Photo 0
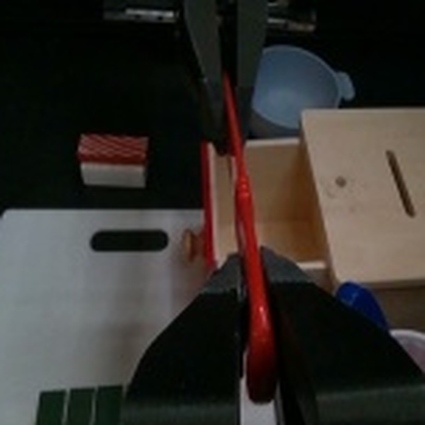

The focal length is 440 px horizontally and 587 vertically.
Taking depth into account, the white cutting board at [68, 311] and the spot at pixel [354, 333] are 36.7 centimetres apart.
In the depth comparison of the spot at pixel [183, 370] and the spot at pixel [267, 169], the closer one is the spot at pixel [183, 370].
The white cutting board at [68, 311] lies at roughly 41.1 centimetres from the camera.
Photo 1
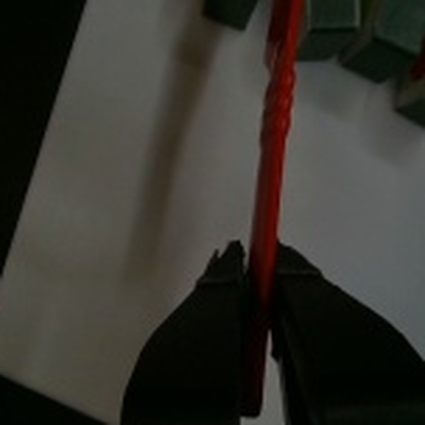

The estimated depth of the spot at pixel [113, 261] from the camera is 19.7 centimetres.
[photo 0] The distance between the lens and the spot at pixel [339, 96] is 54.4 centimetres.
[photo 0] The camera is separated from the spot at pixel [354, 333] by 8.6 centimetres.
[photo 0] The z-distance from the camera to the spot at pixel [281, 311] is 9.9 centimetres.
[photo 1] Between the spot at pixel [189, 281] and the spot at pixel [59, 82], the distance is 8.7 centimetres.
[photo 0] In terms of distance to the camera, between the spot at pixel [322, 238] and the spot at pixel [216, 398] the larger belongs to the spot at pixel [322, 238].
